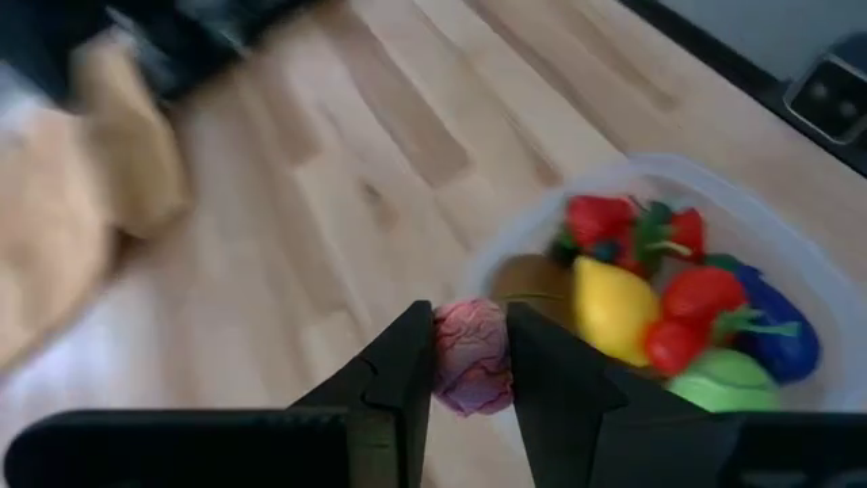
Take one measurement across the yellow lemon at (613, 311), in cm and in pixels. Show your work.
Physical span ≈ 4.0 cm
Opposite edges: (572, 303), (654, 320)
Span in pixels = √((654 - 572)² + (320 - 303)²) = 84 px
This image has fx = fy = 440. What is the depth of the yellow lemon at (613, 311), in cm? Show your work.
Depth = focal length · physical span / span in pixels = 440 · 4.0 / 84 = 21.0 cm
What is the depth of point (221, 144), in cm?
41.9
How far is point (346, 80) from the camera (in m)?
0.407
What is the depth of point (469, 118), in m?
0.350
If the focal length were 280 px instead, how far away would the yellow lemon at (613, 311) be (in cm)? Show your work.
Depth = focal length · physical span / span in pixels = 280 · 4.0 / 84 = 13.3 cm
